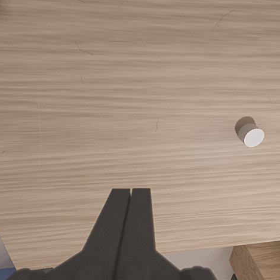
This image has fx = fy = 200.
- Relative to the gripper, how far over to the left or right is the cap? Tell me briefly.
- It's 4.2 inches to the right.
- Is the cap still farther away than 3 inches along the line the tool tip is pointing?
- yep
